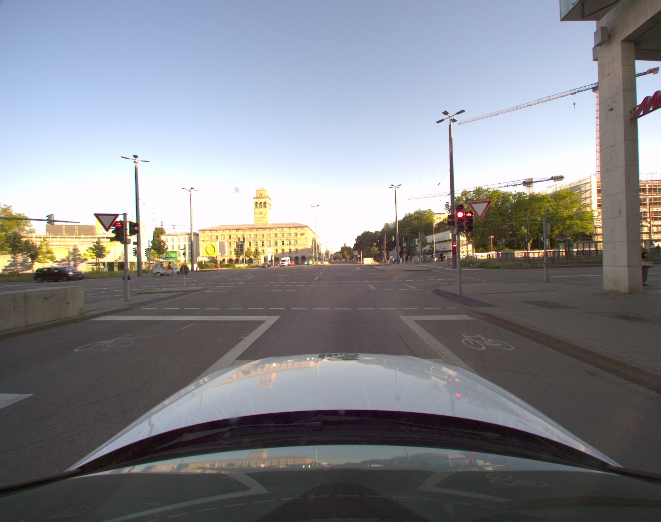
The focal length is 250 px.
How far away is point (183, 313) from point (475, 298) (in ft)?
32.2

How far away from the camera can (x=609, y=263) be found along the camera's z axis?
9.68m

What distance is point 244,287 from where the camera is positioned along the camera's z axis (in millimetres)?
14009

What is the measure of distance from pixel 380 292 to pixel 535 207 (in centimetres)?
7496

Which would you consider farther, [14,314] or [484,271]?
[484,271]

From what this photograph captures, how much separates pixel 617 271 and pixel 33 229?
122431 mm

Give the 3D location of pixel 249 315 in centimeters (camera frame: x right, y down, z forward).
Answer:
(-245, 156, 706)

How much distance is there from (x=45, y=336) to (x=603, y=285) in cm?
1744

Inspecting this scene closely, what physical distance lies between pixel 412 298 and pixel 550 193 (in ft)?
289

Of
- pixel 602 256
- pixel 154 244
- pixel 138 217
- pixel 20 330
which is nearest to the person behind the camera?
pixel 20 330

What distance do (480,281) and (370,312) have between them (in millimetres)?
10736

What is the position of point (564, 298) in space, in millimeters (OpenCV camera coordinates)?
(7858, 1299, 8466)

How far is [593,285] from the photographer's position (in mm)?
11265

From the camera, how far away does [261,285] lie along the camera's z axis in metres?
14.9

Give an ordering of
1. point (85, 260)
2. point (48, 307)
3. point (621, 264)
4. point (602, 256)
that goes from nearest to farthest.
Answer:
point (48, 307), point (621, 264), point (602, 256), point (85, 260)

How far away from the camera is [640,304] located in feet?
23.3

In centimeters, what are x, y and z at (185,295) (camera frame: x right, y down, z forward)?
(-669, 159, 1103)

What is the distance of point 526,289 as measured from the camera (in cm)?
1076

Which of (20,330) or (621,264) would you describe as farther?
(621,264)

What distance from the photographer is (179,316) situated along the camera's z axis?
6.82 meters

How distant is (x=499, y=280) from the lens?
14872 mm

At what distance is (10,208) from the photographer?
2908 inches

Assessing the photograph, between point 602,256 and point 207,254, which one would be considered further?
point 207,254
